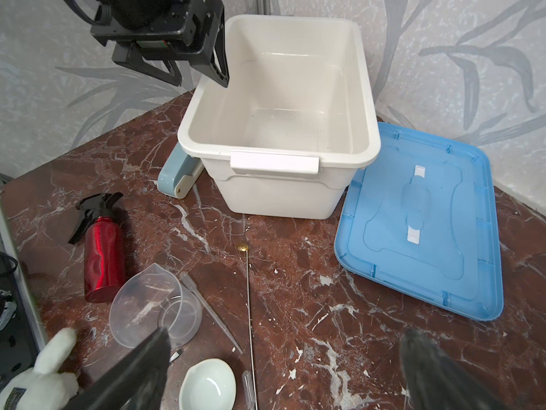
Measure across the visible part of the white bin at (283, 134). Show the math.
True span ~ 23.5 cm
Edges: (186, 112), (376, 121)
Apparent span = sqrt((376 - 186)**2 + (121 - 112)**2) = 190 px
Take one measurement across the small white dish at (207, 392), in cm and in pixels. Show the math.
True span ~ 6.4 cm
Edges: (182, 384), (235, 384)
Apparent span = 235 - 182 = 53 px
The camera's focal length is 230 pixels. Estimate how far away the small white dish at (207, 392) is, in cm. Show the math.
Depth = focal length * true span / apparent span = 230 * 6.4 / 53 = 27.8 cm
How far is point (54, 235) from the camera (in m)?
0.40
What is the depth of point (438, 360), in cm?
7.3
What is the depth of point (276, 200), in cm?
35.7
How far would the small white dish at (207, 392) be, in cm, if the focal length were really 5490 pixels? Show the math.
Depth = focal length * true span / apparent span = 5490 * 6.4 / 53 = 662.9 cm
